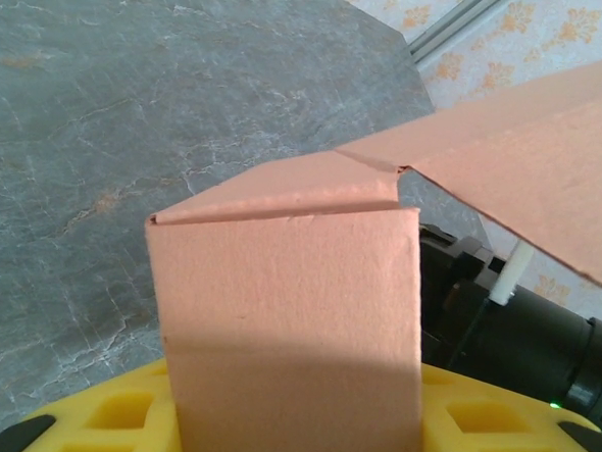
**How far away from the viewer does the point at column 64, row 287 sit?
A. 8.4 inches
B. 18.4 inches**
A

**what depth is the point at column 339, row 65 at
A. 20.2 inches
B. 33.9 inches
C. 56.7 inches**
A

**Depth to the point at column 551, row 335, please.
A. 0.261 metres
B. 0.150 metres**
B

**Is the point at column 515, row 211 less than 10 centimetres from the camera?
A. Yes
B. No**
A

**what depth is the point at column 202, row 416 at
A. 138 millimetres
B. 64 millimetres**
B

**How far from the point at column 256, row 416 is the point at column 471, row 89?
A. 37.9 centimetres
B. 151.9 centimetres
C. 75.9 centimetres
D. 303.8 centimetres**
C

